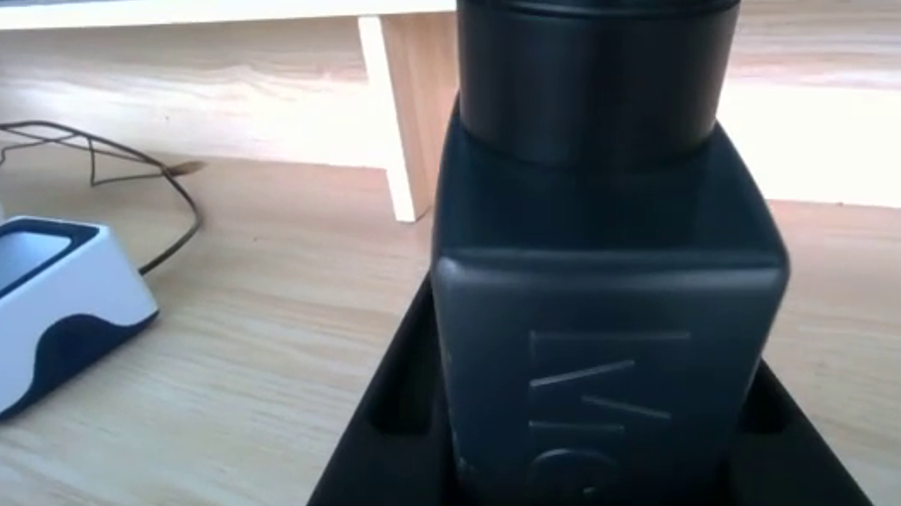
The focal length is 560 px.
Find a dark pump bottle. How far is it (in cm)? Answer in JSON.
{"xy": [611, 268], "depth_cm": 5.5}
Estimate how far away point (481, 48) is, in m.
0.06
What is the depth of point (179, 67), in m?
0.59
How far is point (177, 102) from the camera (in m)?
0.62
